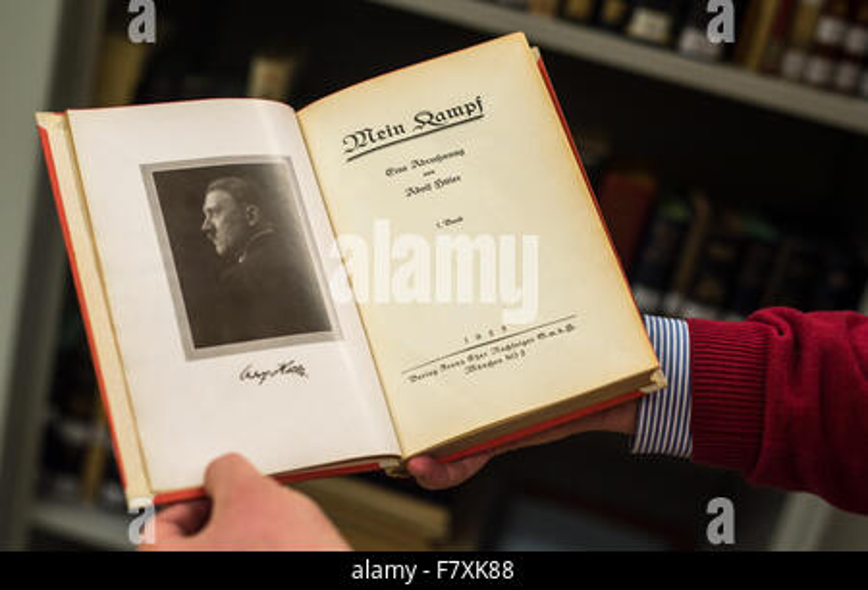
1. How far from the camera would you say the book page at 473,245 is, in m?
0.646
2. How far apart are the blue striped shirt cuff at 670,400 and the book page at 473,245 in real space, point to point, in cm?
17.0
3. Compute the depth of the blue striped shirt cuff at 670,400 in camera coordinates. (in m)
0.731
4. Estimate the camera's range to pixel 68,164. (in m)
0.626
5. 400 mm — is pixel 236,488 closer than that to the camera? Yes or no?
no
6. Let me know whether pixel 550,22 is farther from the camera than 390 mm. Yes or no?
yes
